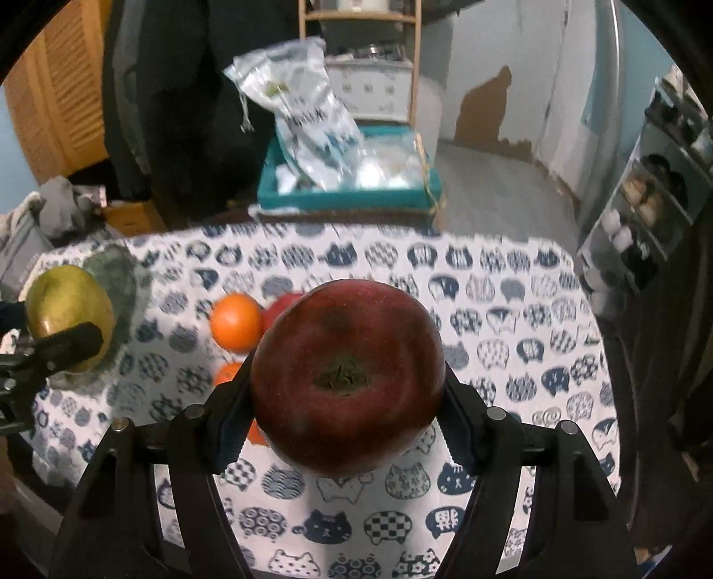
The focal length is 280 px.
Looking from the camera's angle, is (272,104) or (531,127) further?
(531,127)

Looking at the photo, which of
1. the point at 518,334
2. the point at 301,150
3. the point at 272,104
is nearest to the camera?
the point at 518,334

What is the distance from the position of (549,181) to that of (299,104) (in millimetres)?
1562

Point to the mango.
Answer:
(67, 311)

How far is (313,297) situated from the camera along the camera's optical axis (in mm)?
88

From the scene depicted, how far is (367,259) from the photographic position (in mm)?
345

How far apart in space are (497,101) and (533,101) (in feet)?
0.82

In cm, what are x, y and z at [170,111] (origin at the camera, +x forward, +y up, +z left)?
(39.5, 36.7, 36.2)

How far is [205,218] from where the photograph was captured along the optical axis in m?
0.83

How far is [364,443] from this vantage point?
0.223 feet

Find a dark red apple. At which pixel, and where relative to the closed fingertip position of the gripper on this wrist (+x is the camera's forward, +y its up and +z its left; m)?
(347, 379), offset (-0.057, 0.012, 0.000)

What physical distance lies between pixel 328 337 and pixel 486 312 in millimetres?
292

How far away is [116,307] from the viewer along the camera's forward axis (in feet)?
1.04

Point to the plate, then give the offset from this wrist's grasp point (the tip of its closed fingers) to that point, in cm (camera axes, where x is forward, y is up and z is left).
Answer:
(120, 276), offset (21.6, 5.5, 37.4)

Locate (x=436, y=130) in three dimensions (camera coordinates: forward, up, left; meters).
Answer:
(0.940, 0.638, -0.371)

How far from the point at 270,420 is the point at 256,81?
53.5cm

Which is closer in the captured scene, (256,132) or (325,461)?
(325,461)

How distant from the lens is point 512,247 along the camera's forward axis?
0.34m

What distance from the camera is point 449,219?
98.8 centimetres

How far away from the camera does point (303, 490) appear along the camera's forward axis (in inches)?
7.66
